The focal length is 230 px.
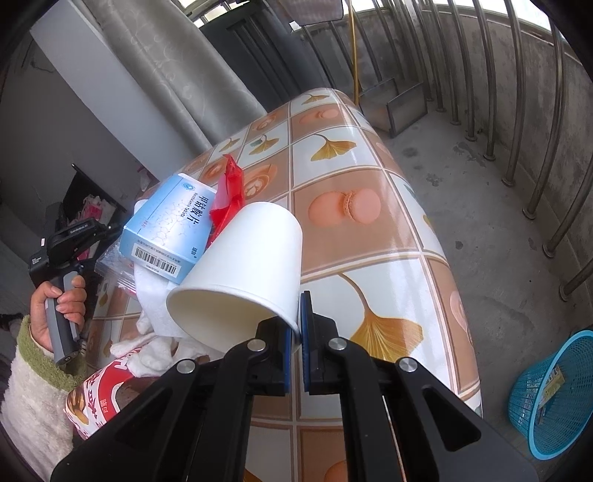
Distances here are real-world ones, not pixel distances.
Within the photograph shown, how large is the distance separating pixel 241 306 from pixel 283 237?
0.157 ft

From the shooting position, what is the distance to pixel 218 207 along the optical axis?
0.209m

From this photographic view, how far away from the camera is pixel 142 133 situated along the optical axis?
2.345 feet

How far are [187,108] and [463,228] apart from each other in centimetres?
100.2

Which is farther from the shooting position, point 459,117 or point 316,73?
point 459,117

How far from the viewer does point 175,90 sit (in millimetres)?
580

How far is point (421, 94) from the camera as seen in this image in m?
0.811

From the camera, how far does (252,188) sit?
0.269 metres

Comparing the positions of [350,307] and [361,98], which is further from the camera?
[361,98]

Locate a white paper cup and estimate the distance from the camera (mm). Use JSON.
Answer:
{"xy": [241, 282], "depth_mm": 92}

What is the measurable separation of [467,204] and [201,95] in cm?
99.4

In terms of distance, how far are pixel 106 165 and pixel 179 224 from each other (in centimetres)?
210.1

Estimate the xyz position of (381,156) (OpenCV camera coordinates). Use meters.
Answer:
(0.093, -0.093, 0.216)

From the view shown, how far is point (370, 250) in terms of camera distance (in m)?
0.149

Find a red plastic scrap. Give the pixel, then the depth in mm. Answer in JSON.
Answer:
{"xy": [230, 193], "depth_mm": 197}

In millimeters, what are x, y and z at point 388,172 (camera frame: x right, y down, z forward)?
(89, -68, 195)

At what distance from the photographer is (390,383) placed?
0.209ft

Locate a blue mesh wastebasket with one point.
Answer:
[552,397]

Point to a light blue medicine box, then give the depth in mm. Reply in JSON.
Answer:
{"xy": [171, 230], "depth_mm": 170}

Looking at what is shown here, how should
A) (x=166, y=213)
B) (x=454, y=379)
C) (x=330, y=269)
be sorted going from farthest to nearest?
(x=166, y=213)
(x=330, y=269)
(x=454, y=379)

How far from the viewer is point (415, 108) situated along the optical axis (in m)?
0.850
